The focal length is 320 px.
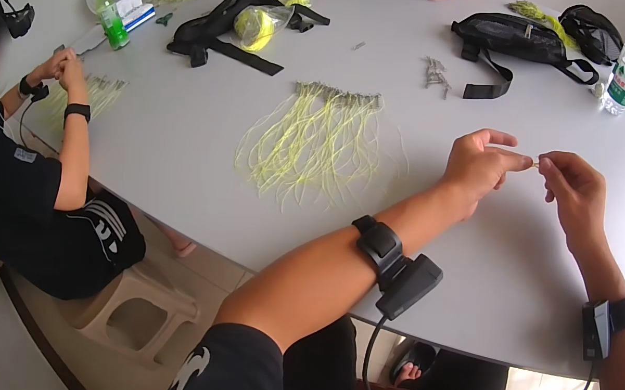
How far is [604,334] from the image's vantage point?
0.207 meters

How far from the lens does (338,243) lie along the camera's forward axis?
0.304 metres

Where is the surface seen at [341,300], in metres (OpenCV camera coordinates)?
(0.026, 0.099, 0.288)

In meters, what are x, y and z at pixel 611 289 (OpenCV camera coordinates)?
(0.337, 0.114, 0.231)

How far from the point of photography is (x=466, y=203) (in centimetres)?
32.4

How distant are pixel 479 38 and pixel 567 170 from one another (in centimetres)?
38.8

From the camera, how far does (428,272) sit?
28.6 cm

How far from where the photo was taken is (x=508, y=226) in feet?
1.147

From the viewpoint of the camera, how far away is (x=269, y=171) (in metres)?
0.438

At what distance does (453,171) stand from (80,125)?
621 mm

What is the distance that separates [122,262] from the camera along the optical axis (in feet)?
2.335

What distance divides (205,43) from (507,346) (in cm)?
79.5

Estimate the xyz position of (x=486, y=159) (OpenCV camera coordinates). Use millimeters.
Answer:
(197, -40, 324)

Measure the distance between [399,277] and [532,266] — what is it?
0.637 feet

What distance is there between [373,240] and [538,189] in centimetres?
27.7

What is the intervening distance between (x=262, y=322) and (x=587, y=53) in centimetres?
95.5

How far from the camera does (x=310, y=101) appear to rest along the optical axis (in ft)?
1.682

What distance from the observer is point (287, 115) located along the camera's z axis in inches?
19.67
